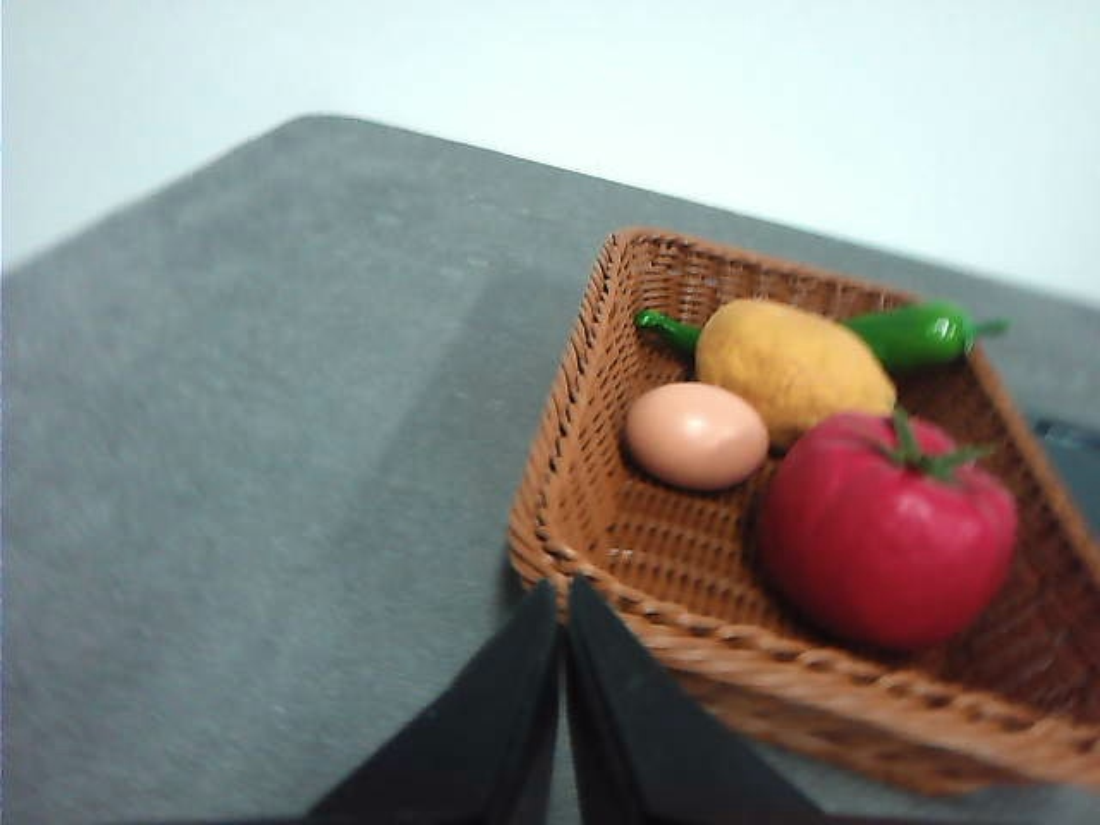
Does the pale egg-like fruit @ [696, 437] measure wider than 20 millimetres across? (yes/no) yes
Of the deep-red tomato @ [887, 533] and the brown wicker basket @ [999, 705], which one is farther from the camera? the deep-red tomato
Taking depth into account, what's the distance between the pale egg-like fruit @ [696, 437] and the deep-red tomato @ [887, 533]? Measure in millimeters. 87 millimetres
